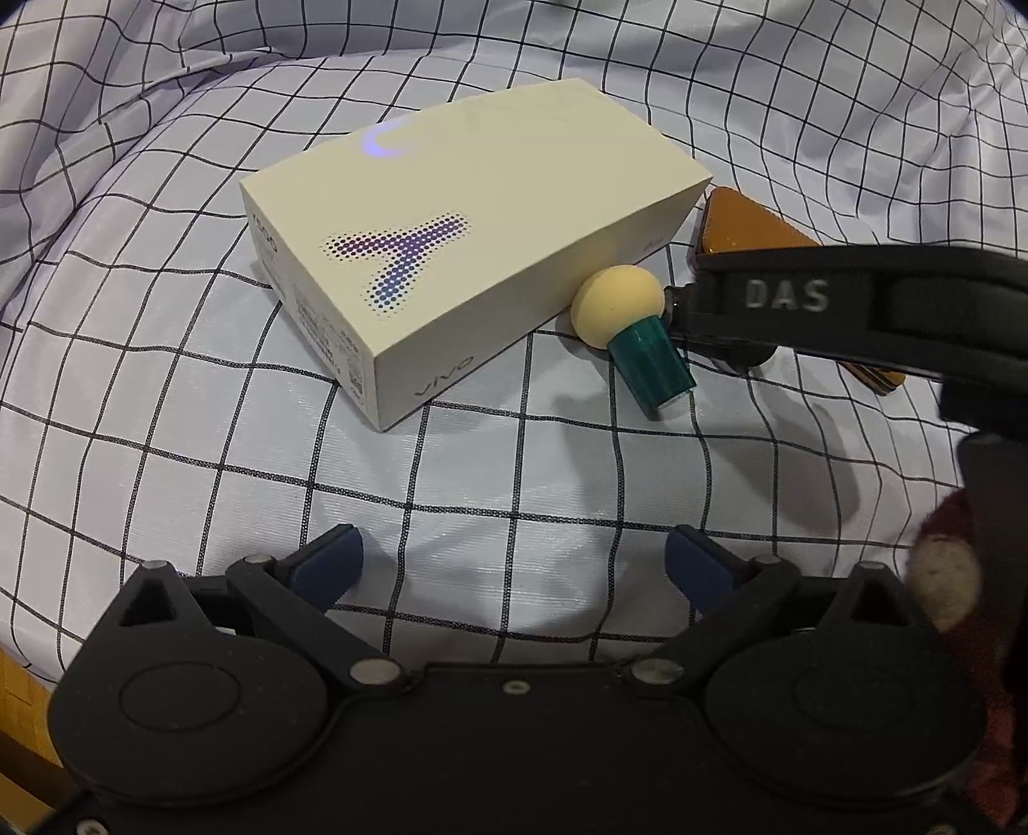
Q: Say which is nearer to the lens: the sponge puff at (x=619, y=297) or the white box.
A: The white box
Q: How wide is the sponge puff at (x=619, y=297) where the fingers would close on it? Roughly is fine.
A: 23 mm
Q: If I drew a straight line from the white box at (x=416, y=241) to the sponge puff at (x=619, y=297), how long would it be? Roughly is fine.
A: 76 mm
